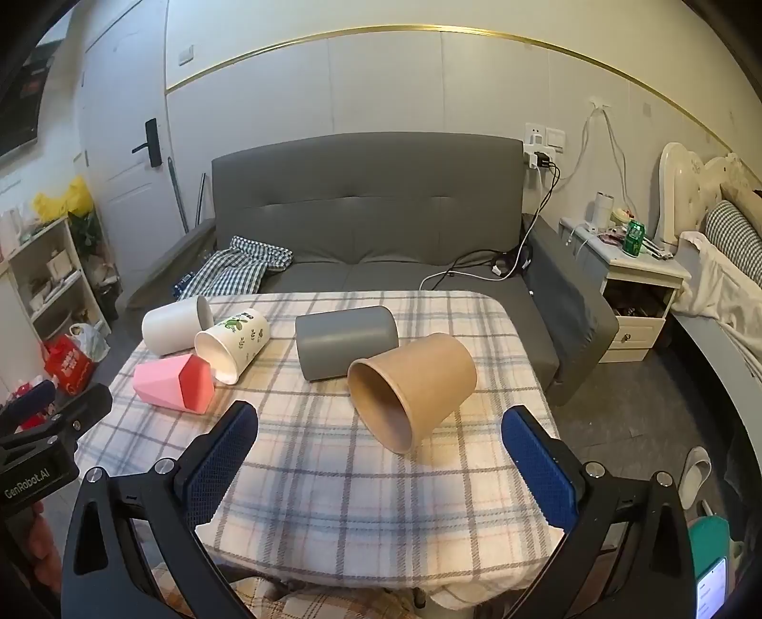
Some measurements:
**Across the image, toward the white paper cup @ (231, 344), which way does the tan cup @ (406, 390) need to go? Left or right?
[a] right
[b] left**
[b]

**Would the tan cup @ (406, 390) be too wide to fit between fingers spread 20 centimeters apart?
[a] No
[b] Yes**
[a]

